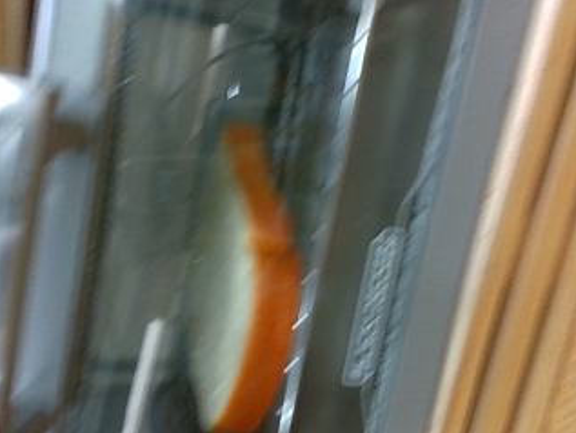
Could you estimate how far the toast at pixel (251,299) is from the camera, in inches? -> 8.8 in
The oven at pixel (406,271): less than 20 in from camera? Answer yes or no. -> Yes
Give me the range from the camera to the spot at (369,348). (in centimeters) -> 24.6 cm
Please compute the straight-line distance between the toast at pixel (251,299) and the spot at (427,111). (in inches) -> 4.1 in
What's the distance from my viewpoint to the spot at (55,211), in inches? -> 8.1 in
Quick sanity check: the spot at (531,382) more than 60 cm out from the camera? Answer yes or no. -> No
